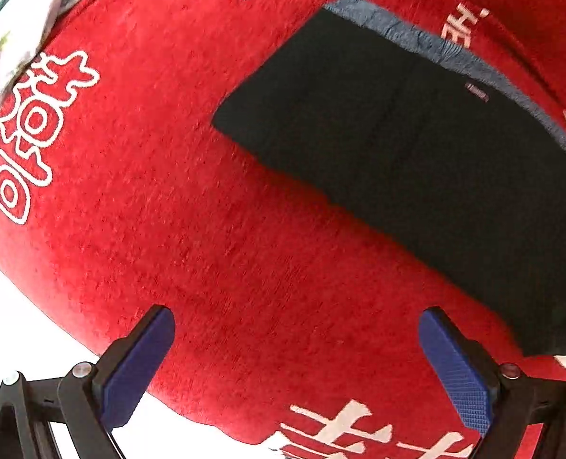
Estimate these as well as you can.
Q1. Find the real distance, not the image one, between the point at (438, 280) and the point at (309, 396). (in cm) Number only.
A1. 14.3

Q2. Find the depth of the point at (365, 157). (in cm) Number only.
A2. 20.4

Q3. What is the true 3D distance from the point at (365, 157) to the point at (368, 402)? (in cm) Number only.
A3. 20.1

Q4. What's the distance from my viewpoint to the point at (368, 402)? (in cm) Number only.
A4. 21.3

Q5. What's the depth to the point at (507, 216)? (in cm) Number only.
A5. 19.7

